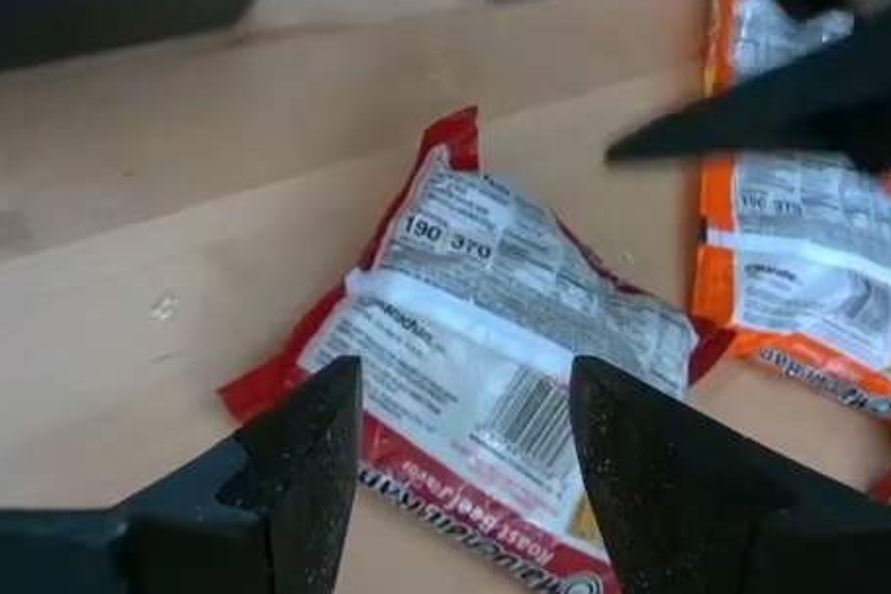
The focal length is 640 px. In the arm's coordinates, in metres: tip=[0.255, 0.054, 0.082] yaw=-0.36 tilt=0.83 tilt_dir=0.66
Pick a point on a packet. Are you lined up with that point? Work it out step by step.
Packet: pixel (478, 342)
Spot straight below the gripper: (287, 422)
Error right in the image ≈ 0.046 m
Error up in the image ≈ 0.023 m
Image right, in the arm's axes = (cos(yaw), sin(yaw)) = (cos(-0.36), sin(-0.36)) = (0.936, -0.352)
Image up, in the arm's axes = (-sin(yaw), cos(yaw)) = (0.352, 0.936)
Move = error right * image right + error up * image up = 0.046 * (0.936, -0.352) + 0.023 * (0.352, 0.936) = (0.051, 0.005) m
New position = tip + move = (0.255, 0.054) + (0.051, 0.005) = (0.306, 0.059) m
Length of the move = sqrt(0.051^2 + 0.005^2) = 0.051 m
Lined up (within 0.02 m)? 0.051 >= 0.02, so no
